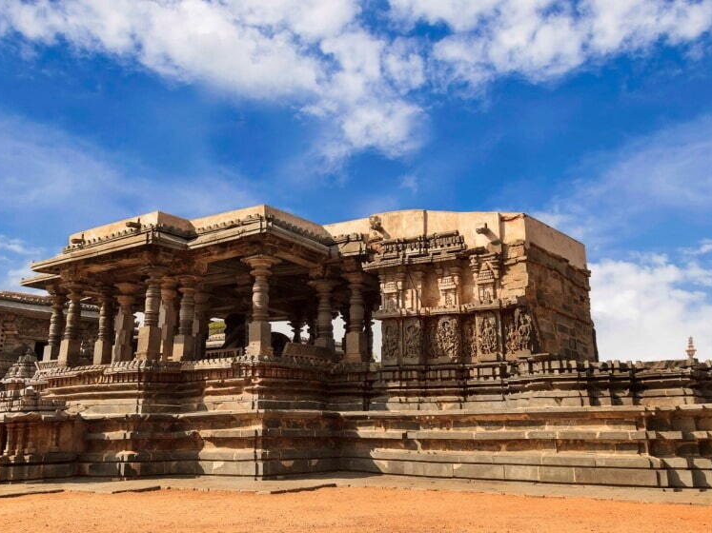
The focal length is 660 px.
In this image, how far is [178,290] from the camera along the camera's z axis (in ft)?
74.3

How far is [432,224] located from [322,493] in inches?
345

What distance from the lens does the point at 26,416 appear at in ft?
48.3

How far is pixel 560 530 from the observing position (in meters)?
8.30

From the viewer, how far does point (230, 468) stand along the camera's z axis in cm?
1533

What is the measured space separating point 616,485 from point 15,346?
29.6m

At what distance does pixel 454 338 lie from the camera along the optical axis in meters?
17.2

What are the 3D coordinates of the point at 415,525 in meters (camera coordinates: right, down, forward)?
(0.80, 3.50, 8.90)

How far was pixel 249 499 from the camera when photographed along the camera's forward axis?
472 inches

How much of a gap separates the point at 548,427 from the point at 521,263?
4.82 metres

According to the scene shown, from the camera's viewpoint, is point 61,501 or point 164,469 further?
point 164,469

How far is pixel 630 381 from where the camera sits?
44.0 ft

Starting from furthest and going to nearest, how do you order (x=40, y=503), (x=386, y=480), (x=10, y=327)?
(x=10, y=327) → (x=386, y=480) → (x=40, y=503)

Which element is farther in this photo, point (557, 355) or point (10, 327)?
point (10, 327)

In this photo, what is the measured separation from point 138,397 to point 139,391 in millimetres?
144

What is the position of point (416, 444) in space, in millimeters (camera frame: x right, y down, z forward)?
(1388, 4101, 15218)

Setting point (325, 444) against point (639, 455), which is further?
point (325, 444)

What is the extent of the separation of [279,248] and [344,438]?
17.5 feet

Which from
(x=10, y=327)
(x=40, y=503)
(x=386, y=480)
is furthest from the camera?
(x=10, y=327)

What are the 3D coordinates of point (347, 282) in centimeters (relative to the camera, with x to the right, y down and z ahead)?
(-27, 50, 2105)

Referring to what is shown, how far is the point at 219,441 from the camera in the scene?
15.9m

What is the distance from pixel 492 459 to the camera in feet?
45.5

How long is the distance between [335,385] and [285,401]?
6.34 feet
